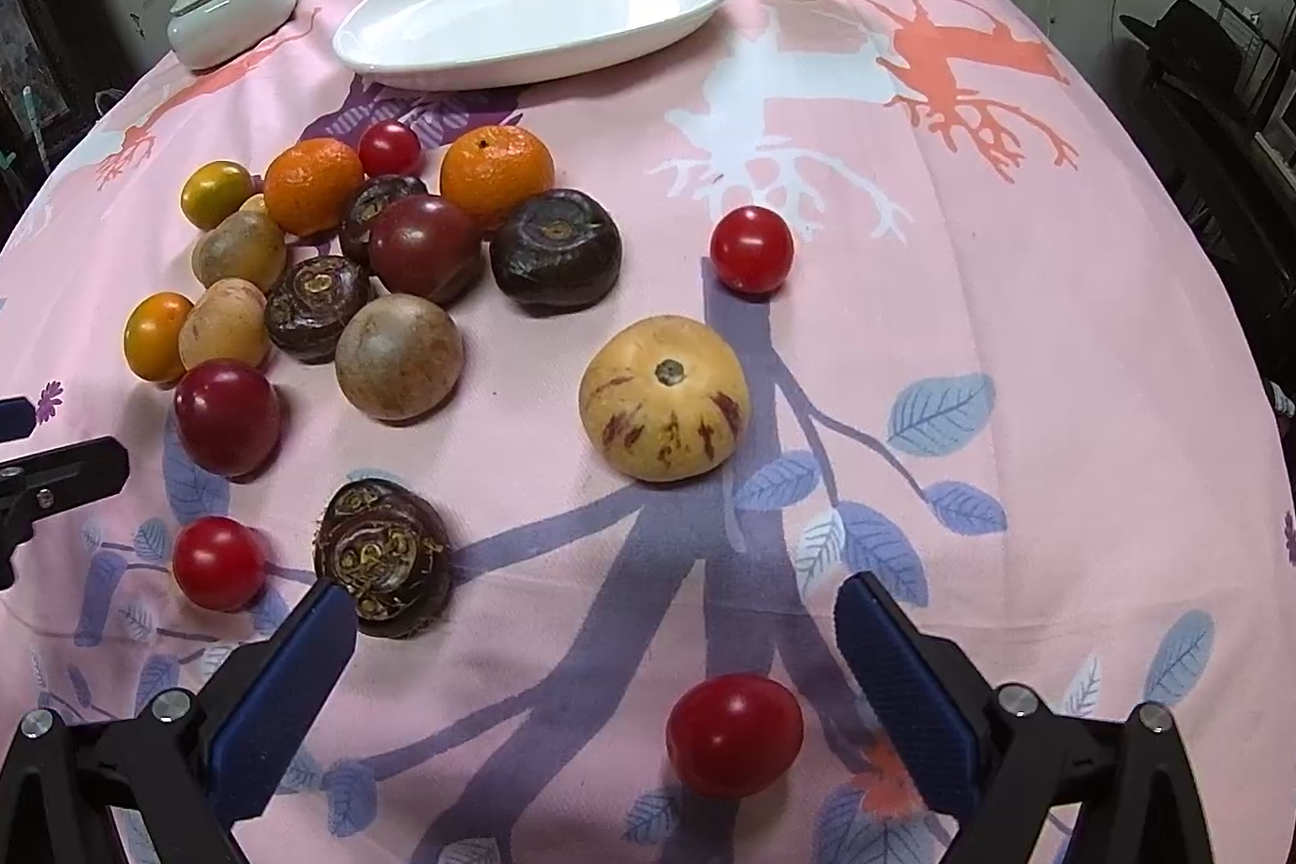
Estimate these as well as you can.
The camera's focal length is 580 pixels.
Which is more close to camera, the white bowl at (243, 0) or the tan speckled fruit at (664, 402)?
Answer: The tan speckled fruit.
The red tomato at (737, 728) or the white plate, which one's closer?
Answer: The red tomato.
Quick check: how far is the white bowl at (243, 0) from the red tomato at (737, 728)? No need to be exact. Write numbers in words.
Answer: Sixty-three centimetres.
